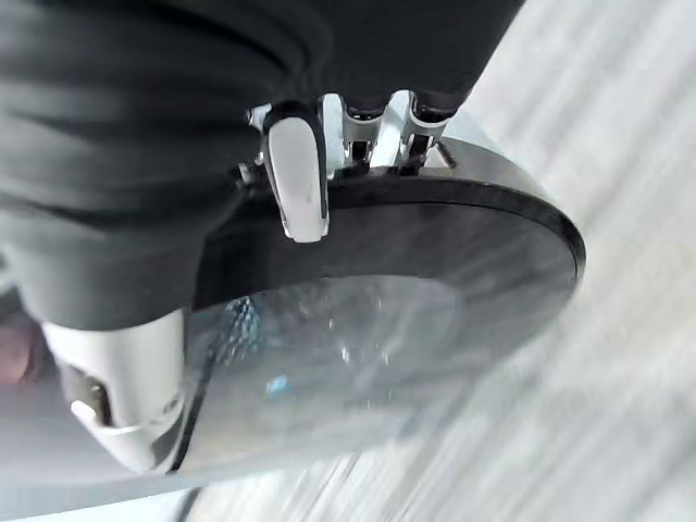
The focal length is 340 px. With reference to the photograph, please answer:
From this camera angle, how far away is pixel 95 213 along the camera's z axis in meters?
0.052

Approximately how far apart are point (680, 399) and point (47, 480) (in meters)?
0.644

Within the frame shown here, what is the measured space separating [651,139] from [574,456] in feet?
1.532

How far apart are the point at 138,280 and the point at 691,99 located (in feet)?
2.376

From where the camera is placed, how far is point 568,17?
2.112ft

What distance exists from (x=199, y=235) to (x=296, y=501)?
3.164 ft

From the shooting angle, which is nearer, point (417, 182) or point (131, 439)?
point (131, 439)

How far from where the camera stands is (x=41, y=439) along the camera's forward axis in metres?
0.202

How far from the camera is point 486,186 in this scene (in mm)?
154

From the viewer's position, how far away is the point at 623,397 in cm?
45.5

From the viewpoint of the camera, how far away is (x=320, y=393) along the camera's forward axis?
0.212 metres

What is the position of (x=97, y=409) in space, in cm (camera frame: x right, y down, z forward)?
(-4.9, 2.8, 7.2)

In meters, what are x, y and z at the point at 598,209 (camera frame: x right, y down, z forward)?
(0.407, -0.104, 0.528)

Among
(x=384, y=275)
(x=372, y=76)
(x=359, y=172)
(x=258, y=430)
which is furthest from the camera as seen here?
(x=258, y=430)

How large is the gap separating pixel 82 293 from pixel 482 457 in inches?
25.60

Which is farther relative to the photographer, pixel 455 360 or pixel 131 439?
pixel 455 360

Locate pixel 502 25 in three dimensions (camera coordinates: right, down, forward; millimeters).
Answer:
(34, -51, 69)

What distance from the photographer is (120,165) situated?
0.162 ft

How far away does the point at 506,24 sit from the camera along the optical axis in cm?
7.0

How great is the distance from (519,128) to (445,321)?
2.092 ft

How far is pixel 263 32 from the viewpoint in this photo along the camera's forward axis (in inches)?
2.09

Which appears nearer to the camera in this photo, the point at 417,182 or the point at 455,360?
the point at 417,182

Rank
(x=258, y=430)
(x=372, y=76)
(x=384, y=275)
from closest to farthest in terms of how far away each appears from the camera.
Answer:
(x=372, y=76) → (x=384, y=275) → (x=258, y=430)
